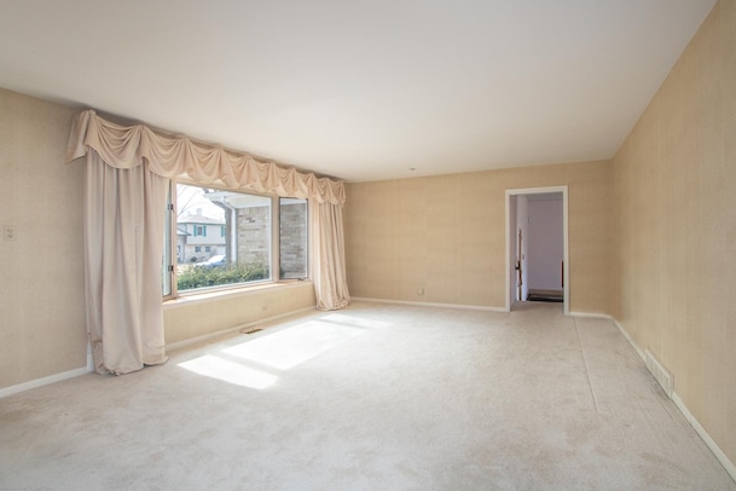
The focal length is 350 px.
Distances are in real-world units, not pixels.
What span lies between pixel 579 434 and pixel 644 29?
2.59 m

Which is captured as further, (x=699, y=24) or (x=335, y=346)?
(x=335, y=346)

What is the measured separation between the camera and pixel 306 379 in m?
3.29

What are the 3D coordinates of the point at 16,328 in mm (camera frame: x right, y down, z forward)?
(-2964, 697, 3024)

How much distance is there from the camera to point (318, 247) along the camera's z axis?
6.51 meters

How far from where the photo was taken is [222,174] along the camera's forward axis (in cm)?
463

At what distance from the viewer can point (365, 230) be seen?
747cm

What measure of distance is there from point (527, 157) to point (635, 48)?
308cm

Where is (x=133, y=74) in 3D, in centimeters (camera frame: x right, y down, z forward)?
(-178, -130, 269)

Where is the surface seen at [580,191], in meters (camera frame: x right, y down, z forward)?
(3.45, -0.87, 5.67)

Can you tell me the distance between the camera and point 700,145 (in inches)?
87.2

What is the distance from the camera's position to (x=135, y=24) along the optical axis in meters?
2.08

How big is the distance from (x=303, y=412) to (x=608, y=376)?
2743 mm

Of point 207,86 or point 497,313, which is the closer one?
point 207,86

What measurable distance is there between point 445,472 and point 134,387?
2737mm

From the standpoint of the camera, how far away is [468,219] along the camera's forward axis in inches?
253

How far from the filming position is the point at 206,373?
346 centimetres

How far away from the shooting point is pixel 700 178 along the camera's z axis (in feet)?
7.28

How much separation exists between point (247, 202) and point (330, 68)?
3.58 m

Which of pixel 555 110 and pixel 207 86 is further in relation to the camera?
pixel 555 110

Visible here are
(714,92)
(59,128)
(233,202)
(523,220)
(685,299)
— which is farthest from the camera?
(523,220)

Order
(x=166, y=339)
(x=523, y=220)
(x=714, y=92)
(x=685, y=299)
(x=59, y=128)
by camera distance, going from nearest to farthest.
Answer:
(x=714, y=92) → (x=685, y=299) → (x=59, y=128) → (x=166, y=339) → (x=523, y=220)

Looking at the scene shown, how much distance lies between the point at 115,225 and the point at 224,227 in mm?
1746
